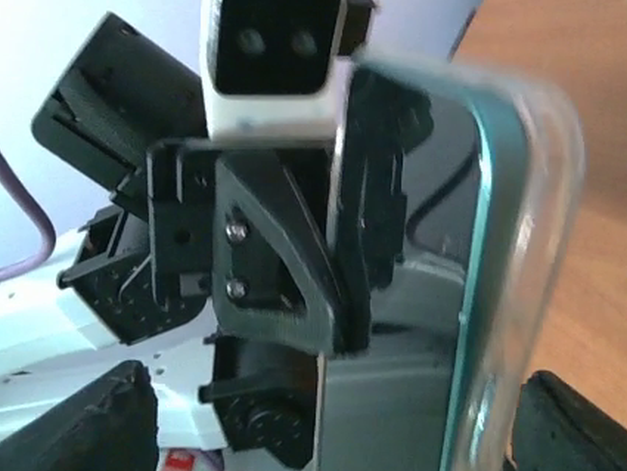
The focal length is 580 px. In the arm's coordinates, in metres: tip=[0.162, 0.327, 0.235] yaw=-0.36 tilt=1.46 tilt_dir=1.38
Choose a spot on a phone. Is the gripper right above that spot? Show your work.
Phone: pixel (459, 161)
Where the gripper would land: (447, 428)
Error right in the picture ≈ 0.033 m
Error up in the picture ≈ 0.028 m
Picture right, in the arm's axes = (cos(yaw), sin(yaw)) = (cos(-0.36), sin(-0.36)) = (0.936, -0.352)
Picture up, in the arm's axes = (-sin(yaw), cos(yaw)) = (0.352, 0.936)
Move = error right × picture right + error up × picture up = 0.033 × (0.936, -0.352) + 0.028 × (0.352, 0.936) = (0.041, 0.015) m
New position = tip + move = (0.162, 0.327) + (0.041, 0.015) = (0.203, 0.342) m
Length of the move = √(0.041² + 0.015²) = 0.044 m
Lined up (within 0.02 m)? 0.044 ≥ 0.02, so no
